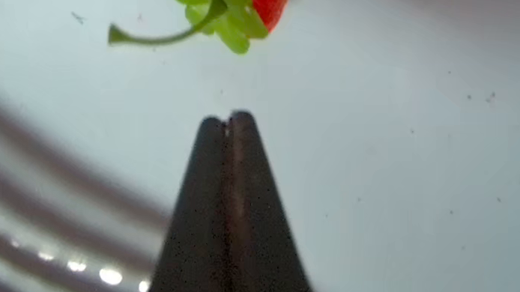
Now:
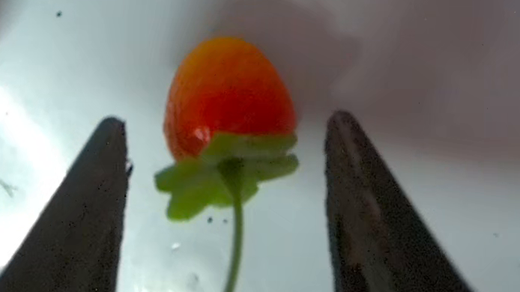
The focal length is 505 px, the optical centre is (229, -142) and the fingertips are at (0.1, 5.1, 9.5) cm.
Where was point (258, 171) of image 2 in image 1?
[254, 27]
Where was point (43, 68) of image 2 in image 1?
out of view
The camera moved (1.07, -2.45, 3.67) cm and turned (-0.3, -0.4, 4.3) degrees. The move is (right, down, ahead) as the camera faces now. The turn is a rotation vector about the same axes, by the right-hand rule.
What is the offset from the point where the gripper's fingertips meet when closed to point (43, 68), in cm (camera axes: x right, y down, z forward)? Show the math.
In image 1: out of view, so can't triangulate
Depth by eye: about 12.1 cm
Right of the camera: about -4.5 cm
Down from the camera: about 4.7 cm
Offset = (right, down, depth) - fingertips = (-4.5, 4.7, 12.1) - (0.1, 5.1, 9.5) = (-4.6, -0.4, 2.6) cm
Between the fingers? no
